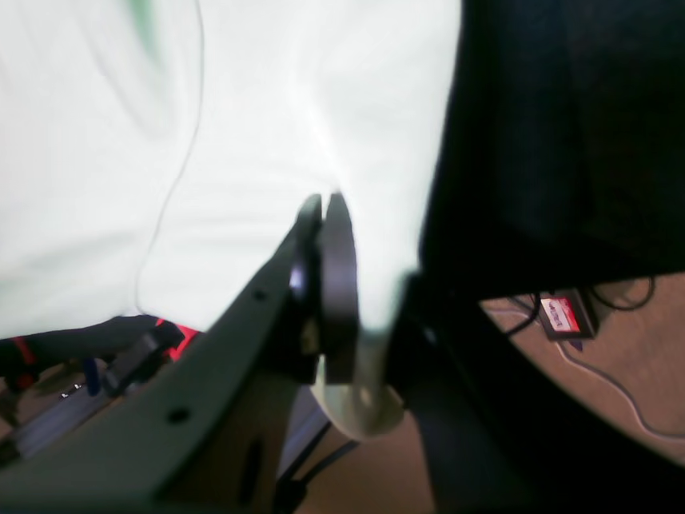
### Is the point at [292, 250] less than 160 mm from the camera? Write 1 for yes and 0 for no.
1

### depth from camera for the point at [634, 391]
about 857 mm

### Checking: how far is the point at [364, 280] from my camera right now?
about 90 mm

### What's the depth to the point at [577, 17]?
about 104 mm

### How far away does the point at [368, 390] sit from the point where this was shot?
about 98 mm

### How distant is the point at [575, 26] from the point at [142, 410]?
about 122 mm

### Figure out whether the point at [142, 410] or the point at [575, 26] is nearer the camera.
the point at [142, 410]

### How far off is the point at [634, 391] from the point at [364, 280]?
about 997 mm

